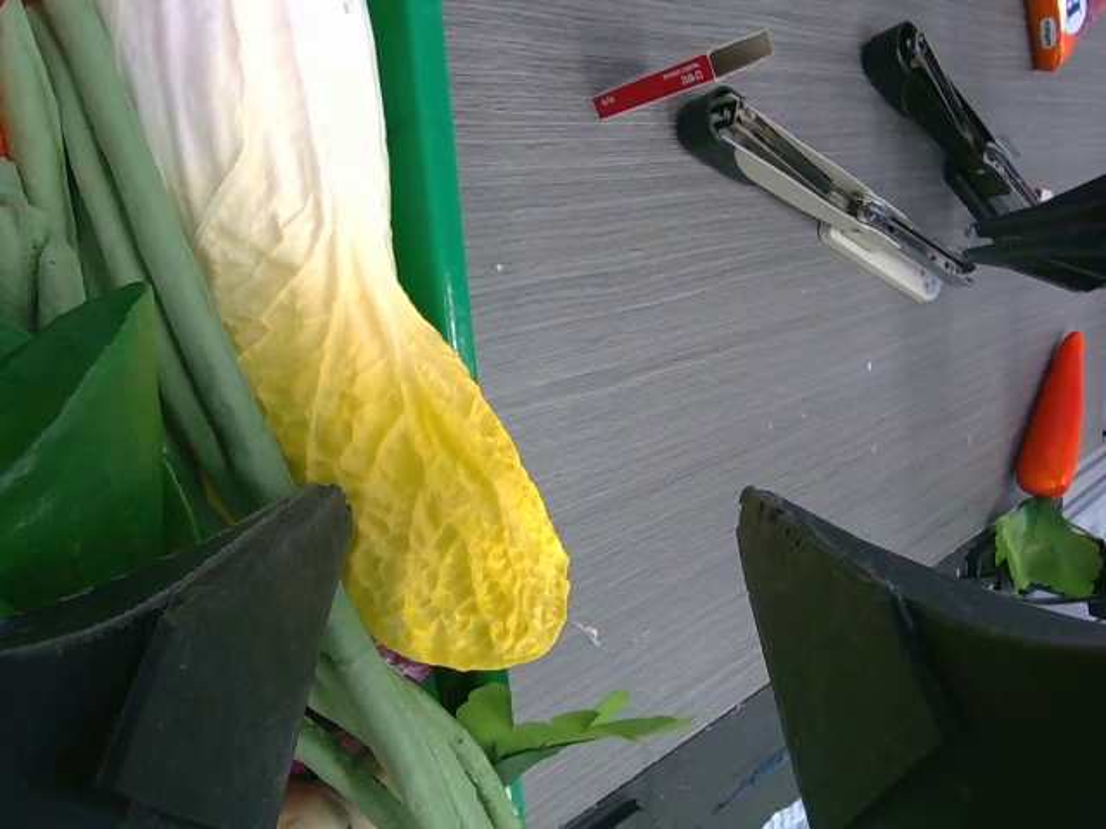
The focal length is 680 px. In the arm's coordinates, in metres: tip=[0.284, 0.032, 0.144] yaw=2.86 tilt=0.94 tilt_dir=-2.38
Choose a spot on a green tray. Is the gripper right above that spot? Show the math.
Green tray: at (412, 61)
Going straight down, the gripper lands at: (472, 478)
Offset right in the picture ≈ 0.002 m
Offset up in the picture ≈ 0.116 m
Picture right, in the arm's axes = (cos(yaw), sin(yaw)) = (cos(2.86), sin(2.86)) = (-0.961, 0.278)
Picture up, in the arm's axes = (-sin(yaw), cos(yaw)) = (-0.278, -0.961)
Move = offset right × picture right + offset up × picture up = 0.002 × (-0.961, 0.278) + 0.116 × (-0.278, -0.961) = (-0.034, -0.111) m
Target = tip + move = (0.284, 0.032) + (-0.034, -0.111) = (0.250, -0.079) m
Distance to move = √((-0.034)² + (-0.111)²) = 0.116 m
Lined up (within 0.02 m)? 0.116 ≥ 0.02, so no
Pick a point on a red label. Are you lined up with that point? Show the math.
Red label: at (697, 69)
Going straight down, the gripper lands at: (472, 478)
Offset right in the picture ≈ 0.120 m
Offset up in the picture ≈ 0.140 m
Picture right, in the arm's axes = (cos(yaw), sin(yaw)) = (cos(2.86), sin(2.86)) = (-0.961, 0.278)
Picture up, in the arm's axes = (-sin(yaw), cos(yaw)) = (-0.278, -0.961)
Move = offset right × picture right + offset up × picture up = 0.120 × (-0.961, 0.278) + 0.140 × (-0.278, -0.961) = (-0.154, -0.101) m
Target = tip + move = (0.284, 0.032) + (-0.154, -0.101) = (0.130, -0.069) m
Distance to move = √((-0.154)² + (-0.101)²) = 0.184 m
Lined up (within 0.02 m)? 0.184 ≥ 0.02, so no
